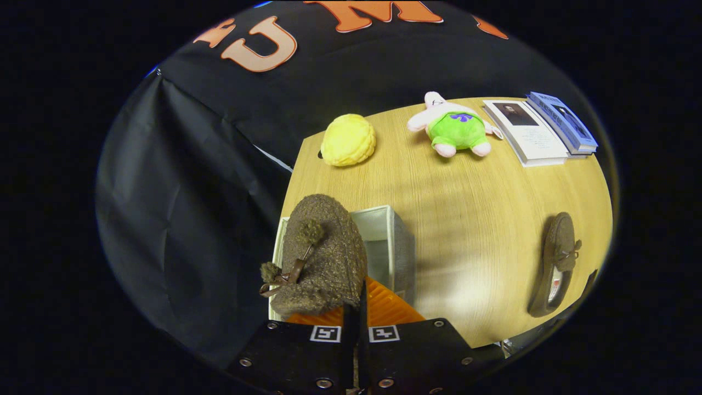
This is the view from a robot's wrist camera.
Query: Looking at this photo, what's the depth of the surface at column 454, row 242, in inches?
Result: Around 11.8 in
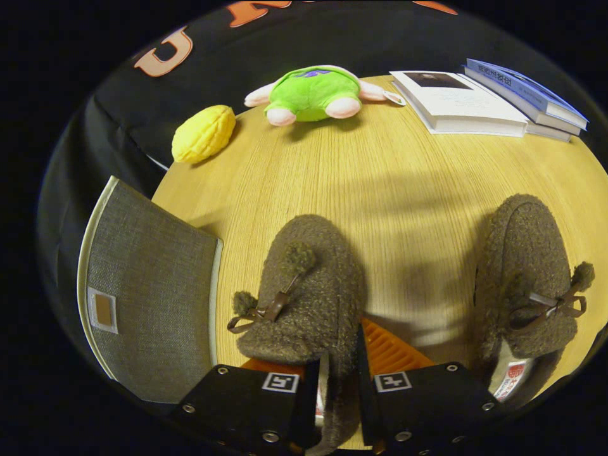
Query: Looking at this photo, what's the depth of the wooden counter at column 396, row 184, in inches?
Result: Around 8.0 in
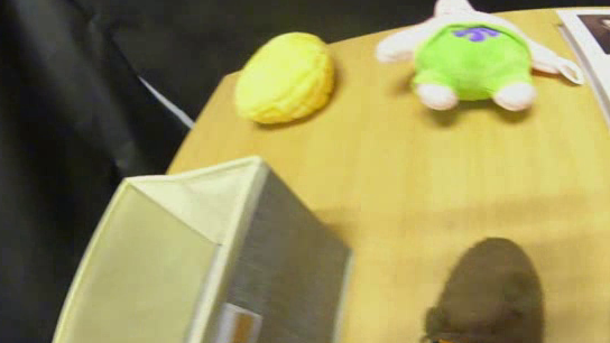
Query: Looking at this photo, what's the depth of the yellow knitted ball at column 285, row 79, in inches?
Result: Around 19.6 in
